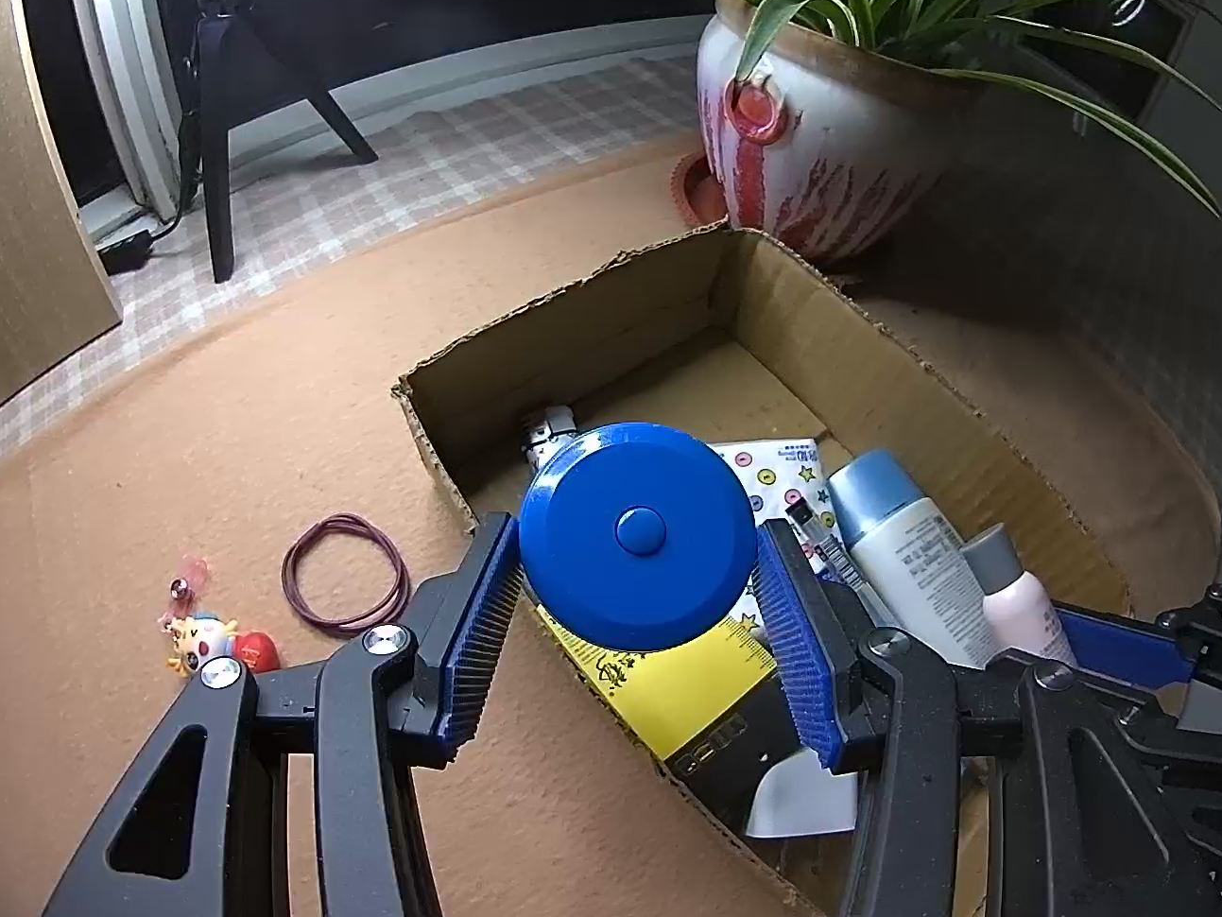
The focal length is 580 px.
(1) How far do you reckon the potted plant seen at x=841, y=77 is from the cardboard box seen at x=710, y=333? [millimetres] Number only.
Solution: 139
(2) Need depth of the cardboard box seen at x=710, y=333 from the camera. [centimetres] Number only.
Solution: 28.8
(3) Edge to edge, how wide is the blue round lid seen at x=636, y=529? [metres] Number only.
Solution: 0.048
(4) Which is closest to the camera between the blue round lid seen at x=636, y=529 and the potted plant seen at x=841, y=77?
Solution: blue round lid
